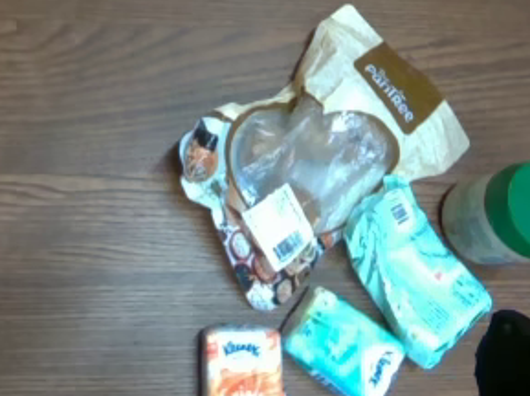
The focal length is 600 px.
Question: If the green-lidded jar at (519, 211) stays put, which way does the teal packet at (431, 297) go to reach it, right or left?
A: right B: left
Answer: A: right

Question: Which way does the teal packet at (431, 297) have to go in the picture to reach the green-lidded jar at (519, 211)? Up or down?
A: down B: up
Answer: B: up

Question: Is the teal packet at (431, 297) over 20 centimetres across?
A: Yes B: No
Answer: B: No

